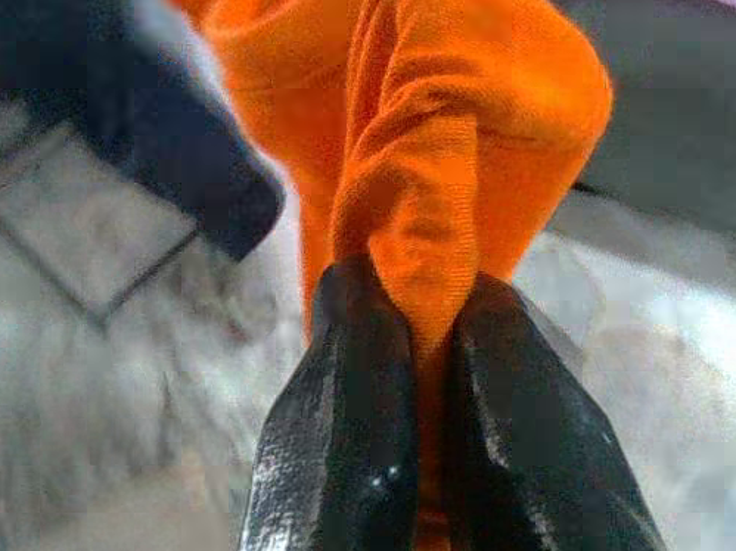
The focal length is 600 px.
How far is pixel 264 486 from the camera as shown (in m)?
0.060

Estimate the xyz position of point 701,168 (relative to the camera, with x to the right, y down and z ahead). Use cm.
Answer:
(50.2, -16.1, 87.6)

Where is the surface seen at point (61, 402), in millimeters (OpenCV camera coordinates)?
(-522, 217, 1016)

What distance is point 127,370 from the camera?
1035 mm

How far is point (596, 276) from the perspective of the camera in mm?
991

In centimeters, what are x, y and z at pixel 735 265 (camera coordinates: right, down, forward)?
(60.0, -1.6, 95.5)

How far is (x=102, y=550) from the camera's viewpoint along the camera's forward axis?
0.850 meters

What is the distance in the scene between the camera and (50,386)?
1.041 metres

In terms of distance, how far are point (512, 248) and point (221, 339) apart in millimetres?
989

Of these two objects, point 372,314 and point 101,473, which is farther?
point 101,473

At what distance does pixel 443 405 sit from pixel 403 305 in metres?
0.014

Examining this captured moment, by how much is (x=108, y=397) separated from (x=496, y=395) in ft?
3.485

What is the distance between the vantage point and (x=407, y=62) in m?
0.078

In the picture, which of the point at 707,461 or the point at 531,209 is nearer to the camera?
the point at 531,209

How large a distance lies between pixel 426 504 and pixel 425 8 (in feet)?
0.214

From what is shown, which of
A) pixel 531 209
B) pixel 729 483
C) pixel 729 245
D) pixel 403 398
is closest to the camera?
pixel 403 398

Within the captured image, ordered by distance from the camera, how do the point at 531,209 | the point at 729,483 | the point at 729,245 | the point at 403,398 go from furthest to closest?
the point at 729,245
the point at 729,483
the point at 531,209
the point at 403,398

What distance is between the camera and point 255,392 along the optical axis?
959 mm

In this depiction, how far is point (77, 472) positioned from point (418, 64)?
1.018m

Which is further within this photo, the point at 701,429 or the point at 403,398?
the point at 701,429

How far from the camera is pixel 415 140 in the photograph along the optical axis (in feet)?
0.243

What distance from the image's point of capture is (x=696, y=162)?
0.873 meters
